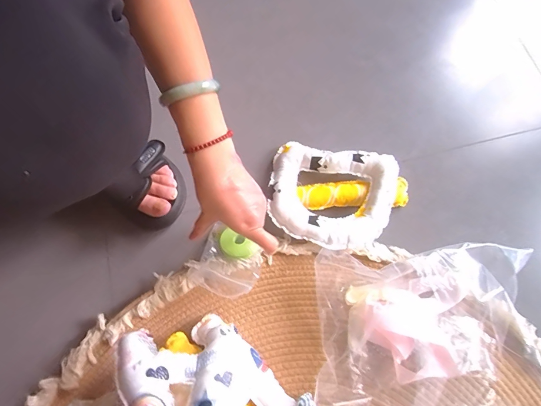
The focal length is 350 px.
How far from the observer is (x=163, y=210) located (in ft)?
1.693

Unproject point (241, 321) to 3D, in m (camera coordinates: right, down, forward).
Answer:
(-0.040, 0.168, 0.494)

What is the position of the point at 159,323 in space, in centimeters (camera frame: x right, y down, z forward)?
(-15.5, 16.9, 48.7)

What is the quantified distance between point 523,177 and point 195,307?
580 millimetres

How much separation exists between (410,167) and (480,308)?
0.237 meters

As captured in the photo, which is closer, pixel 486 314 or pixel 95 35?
pixel 95 35

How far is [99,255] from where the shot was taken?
0.532m

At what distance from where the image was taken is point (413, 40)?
0.678m

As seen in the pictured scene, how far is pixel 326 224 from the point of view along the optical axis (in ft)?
1.655

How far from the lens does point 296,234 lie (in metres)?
0.506

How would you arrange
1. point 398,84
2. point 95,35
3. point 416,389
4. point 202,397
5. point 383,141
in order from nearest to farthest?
point 95,35
point 202,397
point 416,389
point 383,141
point 398,84

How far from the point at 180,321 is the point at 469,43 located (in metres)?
0.802

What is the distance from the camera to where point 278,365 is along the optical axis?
0.474 m

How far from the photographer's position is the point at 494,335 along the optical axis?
485 mm

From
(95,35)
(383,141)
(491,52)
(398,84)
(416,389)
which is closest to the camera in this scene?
(95,35)

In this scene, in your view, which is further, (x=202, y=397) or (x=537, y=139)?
(x=537, y=139)

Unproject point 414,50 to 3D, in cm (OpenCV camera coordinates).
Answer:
(28.1, -29.7, 67.9)

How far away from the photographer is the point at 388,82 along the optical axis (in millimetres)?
673

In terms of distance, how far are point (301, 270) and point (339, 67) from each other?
0.436 metres

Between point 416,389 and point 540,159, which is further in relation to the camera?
point 540,159

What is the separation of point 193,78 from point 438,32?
1.885ft

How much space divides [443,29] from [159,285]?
0.725m

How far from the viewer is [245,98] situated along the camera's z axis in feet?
2.087
